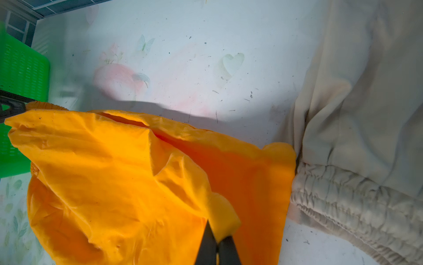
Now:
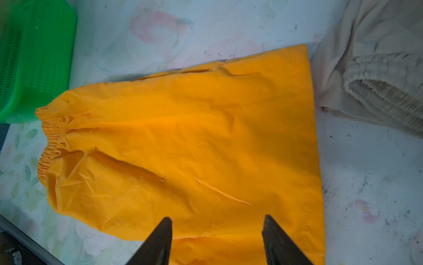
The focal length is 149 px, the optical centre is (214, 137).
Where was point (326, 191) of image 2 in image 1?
out of view
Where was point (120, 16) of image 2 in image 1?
[85, 66]
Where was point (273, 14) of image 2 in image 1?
[228, 77]
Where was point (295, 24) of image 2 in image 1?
[250, 91]
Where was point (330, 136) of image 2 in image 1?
[286, 240]
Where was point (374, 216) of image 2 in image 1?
out of view
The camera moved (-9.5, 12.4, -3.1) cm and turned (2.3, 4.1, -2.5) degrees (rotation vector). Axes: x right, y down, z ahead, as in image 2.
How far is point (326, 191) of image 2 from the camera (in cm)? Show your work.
Match in image 1: out of view, so can't triangulate
Depth ≈ 19.9 cm
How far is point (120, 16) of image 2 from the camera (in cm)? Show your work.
Match in image 1: (85, 66)
Lens distortion: small, but non-square pixels can throw off triangulation
Depth ≈ 37.6 cm
